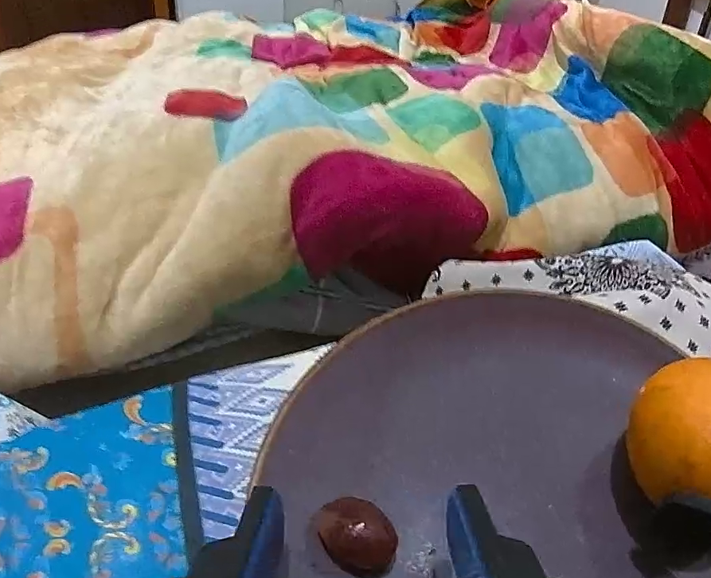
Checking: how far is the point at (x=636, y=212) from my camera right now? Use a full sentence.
In camera coordinates, the point at (x=636, y=212) has a depth of 428mm.
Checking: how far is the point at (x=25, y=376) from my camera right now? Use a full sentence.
In camera coordinates, the point at (x=25, y=376) has a depth of 307mm.
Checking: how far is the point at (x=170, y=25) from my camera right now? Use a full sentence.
In camera coordinates, the point at (x=170, y=25) has a depth of 702mm.
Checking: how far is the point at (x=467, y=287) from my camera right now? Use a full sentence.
In camera coordinates, the point at (x=467, y=287) has a depth of 325mm.
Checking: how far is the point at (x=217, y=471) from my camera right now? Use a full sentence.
In camera coordinates, the point at (x=217, y=471) has a depth of 161mm.
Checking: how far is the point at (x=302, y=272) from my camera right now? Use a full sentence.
In camera coordinates, the point at (x=302, y=272) has a depth of 342mm.
